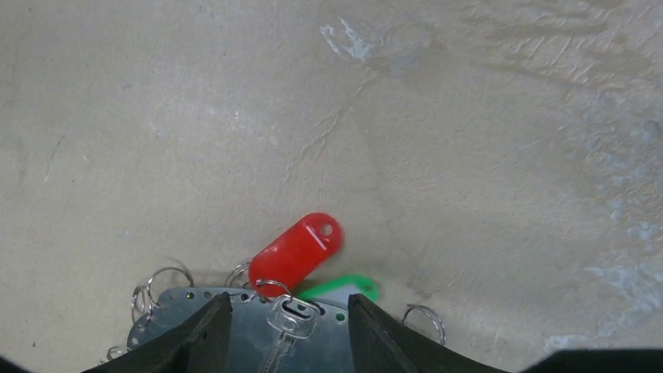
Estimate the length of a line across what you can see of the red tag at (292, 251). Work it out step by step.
Real size ≈ 2.3 cm
Edges: (280, 236), (310, 273)
Size in pixels = √((310 − 280)² + (273 − 236)²) = 48 px
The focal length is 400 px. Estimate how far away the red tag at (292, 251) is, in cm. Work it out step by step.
Distance = focal length × real size ÷ size in pixels = 400 × 2.3 ÷ 48 = 19.2 cm
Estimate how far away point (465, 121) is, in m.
0.171
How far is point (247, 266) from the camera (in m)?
0.206
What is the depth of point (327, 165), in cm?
18.8
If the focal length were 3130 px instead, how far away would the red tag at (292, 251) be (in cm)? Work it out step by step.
Distance = focal length × real size ÷ size in pixels = 3130 × 2.3 ÷ 48 = 150.0 cm
